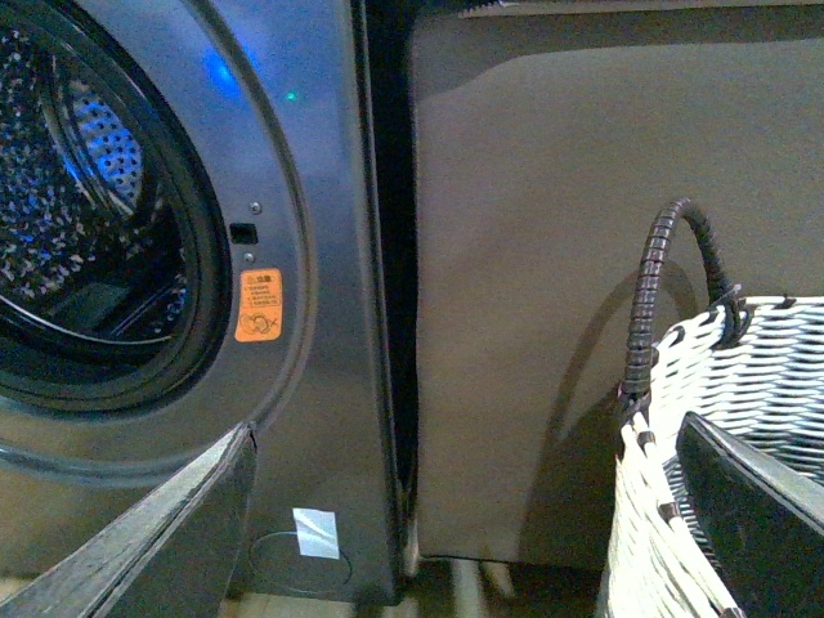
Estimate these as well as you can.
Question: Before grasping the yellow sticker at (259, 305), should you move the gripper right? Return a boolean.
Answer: False

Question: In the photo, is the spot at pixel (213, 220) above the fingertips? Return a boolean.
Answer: True

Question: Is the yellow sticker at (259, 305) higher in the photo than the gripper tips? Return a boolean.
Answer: True

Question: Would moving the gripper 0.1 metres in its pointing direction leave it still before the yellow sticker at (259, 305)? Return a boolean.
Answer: True

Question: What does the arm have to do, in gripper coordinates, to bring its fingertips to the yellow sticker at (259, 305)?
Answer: 0.123 metres to the left, 0.117 metres down and 0.260 metres forward

